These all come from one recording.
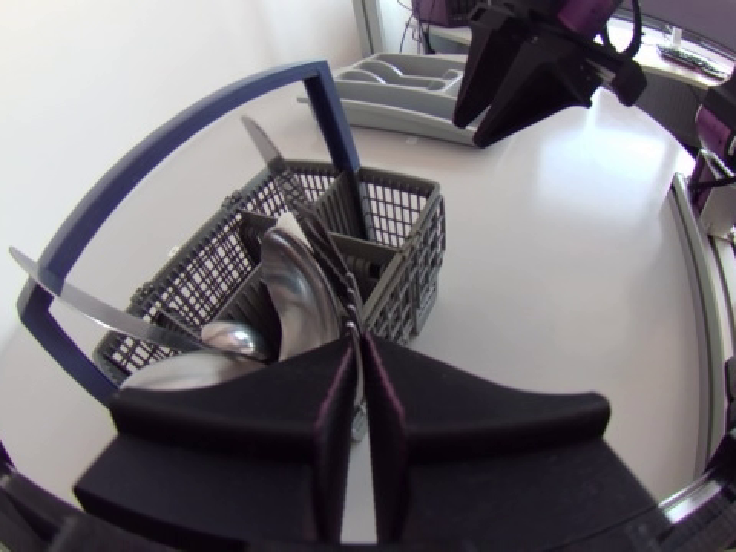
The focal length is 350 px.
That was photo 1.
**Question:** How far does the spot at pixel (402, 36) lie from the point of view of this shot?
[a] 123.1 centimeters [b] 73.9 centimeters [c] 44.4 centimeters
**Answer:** a

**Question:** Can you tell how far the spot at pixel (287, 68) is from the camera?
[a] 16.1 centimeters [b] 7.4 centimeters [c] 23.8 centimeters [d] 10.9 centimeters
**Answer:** a

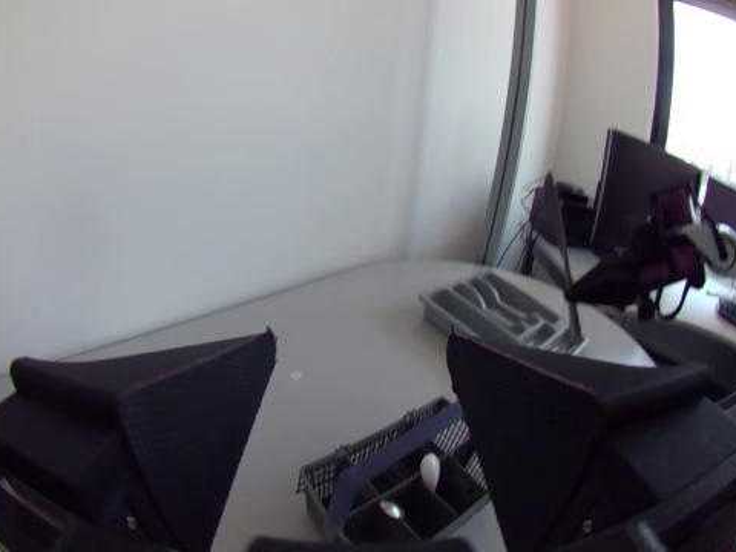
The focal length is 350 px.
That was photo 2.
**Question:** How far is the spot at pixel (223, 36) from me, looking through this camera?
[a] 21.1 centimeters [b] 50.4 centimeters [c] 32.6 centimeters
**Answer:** b

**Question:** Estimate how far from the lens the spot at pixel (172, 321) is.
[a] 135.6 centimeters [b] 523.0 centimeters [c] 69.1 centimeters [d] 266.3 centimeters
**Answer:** c

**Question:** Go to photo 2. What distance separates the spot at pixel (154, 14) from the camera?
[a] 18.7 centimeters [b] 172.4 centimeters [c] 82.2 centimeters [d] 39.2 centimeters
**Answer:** d

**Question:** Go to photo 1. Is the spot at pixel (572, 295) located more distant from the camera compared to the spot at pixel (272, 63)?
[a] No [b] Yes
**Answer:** a

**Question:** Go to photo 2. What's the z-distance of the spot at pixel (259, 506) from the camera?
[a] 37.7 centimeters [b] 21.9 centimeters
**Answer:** a

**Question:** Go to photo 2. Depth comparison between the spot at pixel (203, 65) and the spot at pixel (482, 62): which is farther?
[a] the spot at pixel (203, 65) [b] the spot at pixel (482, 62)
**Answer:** b

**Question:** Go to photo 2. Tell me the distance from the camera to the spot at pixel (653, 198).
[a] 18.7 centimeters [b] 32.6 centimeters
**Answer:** b

